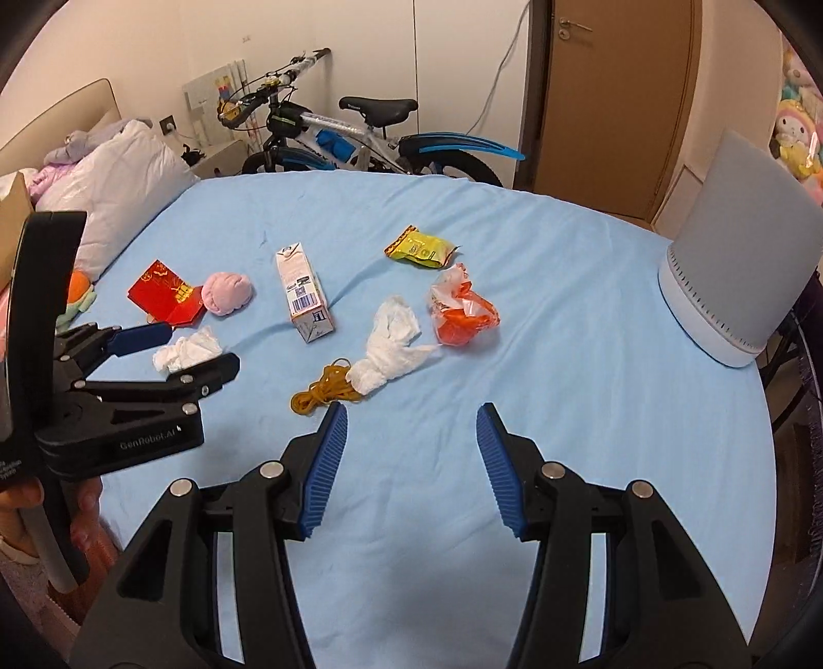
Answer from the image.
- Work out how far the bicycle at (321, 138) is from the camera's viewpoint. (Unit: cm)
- 93.0 centimetres
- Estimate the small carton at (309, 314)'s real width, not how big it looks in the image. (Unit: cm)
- 3.9 centimetres
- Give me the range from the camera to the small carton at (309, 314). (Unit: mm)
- 316 millimetres
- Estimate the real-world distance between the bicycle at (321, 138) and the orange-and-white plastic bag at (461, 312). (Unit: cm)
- 98.2 centimetres
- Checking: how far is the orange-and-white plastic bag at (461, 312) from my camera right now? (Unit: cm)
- 29.4 centimetres
